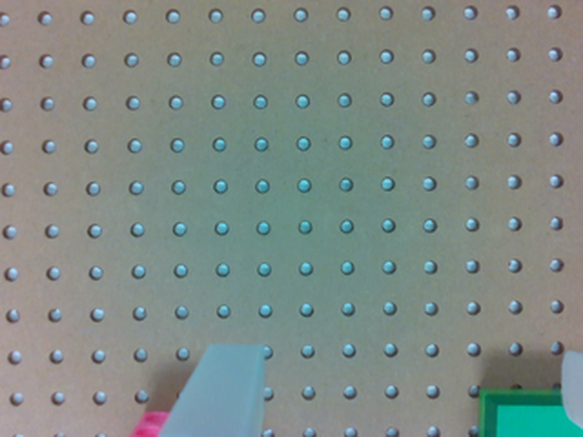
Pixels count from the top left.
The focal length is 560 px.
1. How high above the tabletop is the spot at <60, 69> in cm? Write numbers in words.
zero centimetres
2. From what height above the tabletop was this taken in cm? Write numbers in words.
thirty-four centimetres
